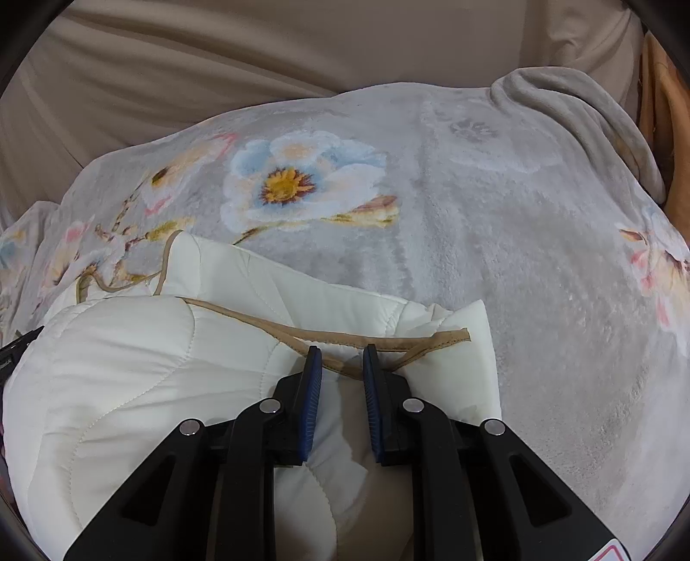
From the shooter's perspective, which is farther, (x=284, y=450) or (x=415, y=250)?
(x=415, y=250)

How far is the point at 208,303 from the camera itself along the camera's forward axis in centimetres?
14.7

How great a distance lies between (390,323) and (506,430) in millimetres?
82

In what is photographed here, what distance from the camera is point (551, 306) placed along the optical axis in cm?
13.5

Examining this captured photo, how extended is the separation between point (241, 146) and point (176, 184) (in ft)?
0.312

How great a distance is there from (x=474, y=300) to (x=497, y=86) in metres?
0.408

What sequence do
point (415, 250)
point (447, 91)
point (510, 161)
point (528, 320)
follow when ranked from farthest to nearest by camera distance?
point (447, 91) → point (510, 161) → point (415, 250) → point (528, 320)

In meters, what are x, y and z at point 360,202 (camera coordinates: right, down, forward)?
(0.010, -0.070, 0.210)

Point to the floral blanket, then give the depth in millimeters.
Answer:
(496,225), 176 millimeters

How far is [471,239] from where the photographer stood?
170 millimetres

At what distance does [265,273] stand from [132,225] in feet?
0.871

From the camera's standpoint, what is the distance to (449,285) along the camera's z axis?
153mm

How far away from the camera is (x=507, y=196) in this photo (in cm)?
19.4

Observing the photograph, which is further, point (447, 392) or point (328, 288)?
point (328, 288)

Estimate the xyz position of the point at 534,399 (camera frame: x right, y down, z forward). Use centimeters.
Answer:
(9.8, 5.9, 10.5)

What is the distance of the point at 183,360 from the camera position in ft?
0.420

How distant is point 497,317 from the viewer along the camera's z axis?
13.5cm

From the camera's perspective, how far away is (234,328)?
0.139m
